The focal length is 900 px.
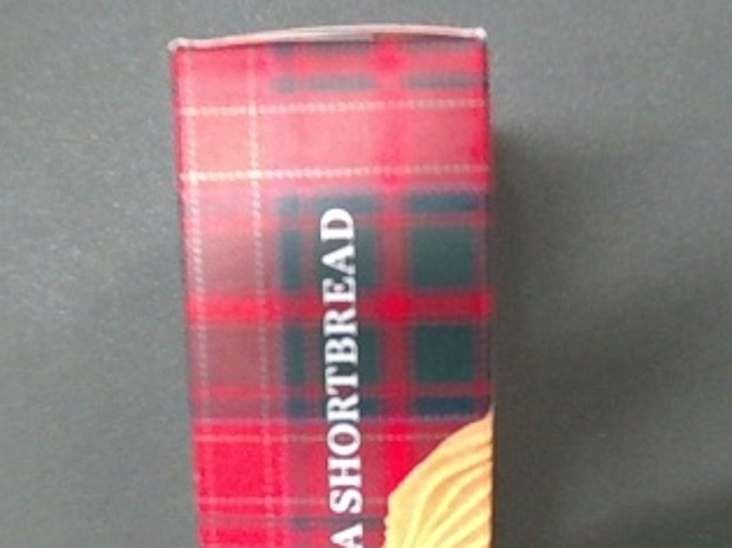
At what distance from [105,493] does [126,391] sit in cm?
2.7

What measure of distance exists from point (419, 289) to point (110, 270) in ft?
0.421

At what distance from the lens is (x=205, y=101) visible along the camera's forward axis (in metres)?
0.116

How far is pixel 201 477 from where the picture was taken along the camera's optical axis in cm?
11.9

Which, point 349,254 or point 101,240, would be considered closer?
point 349,254

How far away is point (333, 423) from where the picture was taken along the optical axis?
11.7 cm

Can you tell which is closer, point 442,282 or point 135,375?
point 442,282

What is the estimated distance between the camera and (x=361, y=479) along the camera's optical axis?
116mm

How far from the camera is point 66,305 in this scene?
22.5cm

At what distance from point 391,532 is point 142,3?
5.98 inches

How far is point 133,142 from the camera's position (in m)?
0.222

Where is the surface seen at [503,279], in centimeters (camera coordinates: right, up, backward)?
(3.3, -0.2, -21.3)

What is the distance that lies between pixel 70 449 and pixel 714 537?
160 mm

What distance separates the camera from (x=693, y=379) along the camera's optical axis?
0.683 ft

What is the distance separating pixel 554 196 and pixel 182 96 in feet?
0.378

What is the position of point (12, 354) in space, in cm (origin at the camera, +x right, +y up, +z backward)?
(-8.7, -2.0, -22.7)

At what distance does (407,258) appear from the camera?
4.52 inches

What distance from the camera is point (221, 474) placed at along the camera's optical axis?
118mm

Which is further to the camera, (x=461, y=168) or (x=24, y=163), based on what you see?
(x=24, y=163)

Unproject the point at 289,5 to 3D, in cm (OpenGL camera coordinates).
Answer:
(-1.7, 6.1, -21.6)

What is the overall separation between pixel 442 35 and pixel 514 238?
10.4 centimetres
